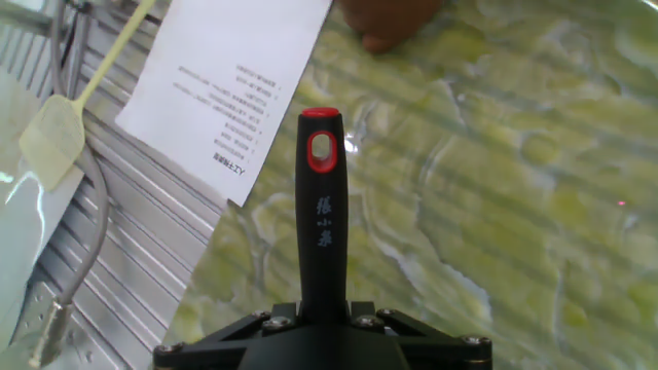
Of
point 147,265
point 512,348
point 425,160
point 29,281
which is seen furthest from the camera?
point 29,281

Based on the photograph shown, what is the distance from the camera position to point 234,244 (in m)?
0.523

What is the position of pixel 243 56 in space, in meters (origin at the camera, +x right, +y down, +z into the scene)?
(-0.102, -0.144, 0.535)

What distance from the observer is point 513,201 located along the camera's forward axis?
0.392 meters

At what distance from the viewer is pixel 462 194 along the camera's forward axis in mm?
412

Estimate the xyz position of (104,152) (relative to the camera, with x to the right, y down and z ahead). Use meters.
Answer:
(-0.309, -0.038, 0.634)

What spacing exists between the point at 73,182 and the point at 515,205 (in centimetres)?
57.3

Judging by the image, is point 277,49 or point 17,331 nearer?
point 277,49

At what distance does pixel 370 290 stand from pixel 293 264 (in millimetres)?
89

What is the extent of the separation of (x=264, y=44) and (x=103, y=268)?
14.42 inches

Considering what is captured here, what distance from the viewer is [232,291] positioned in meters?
0.519

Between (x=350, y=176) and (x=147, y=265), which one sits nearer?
(x=350, y=176)

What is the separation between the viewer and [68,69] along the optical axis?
679 millimetres

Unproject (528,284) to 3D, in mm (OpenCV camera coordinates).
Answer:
(161, 85, 382)

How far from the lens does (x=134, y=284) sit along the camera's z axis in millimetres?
591

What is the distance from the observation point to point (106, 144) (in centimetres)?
63.4

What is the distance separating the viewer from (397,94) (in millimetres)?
446

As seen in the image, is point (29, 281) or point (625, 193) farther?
point (29, 281)

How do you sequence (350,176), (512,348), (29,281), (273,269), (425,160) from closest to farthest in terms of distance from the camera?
1. (512,348)
2. (425,160)
3. (350,176)
4. (273,269)
5. (29,281)

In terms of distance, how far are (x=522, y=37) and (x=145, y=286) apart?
504 mm

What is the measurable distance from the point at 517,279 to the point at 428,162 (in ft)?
0.409

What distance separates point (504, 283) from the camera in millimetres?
390

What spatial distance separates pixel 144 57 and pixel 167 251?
0.837ft
